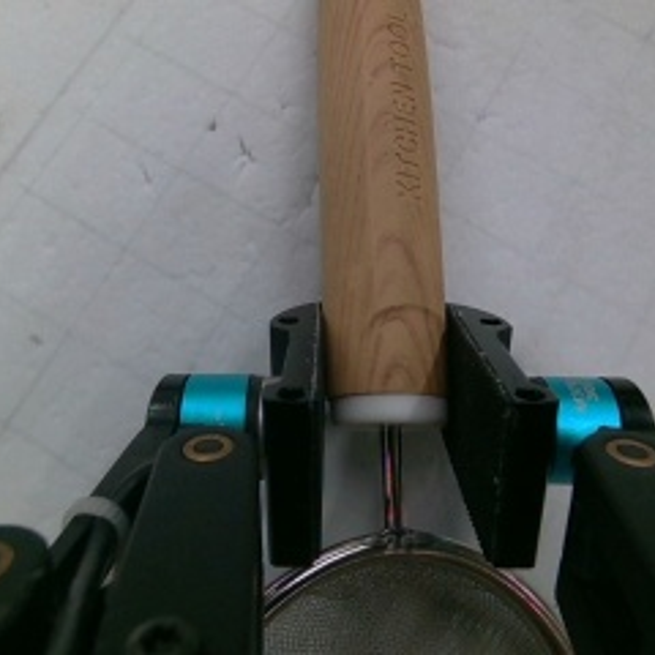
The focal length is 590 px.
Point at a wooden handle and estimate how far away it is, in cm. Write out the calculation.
Pixel: (377, 143)
Opposite edges: (323, 201), (435, 197)
Size in pixels = √((435 - 323)² + (201 - 197)²) = 112 px
True size ≈ 1.7 cm
Distance = focal length · true size / size in pixels = 590 · 1.7 / 112 = 9.0 cm
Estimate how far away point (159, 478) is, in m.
0.063
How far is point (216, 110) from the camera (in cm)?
12.2
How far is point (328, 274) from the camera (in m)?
0.088
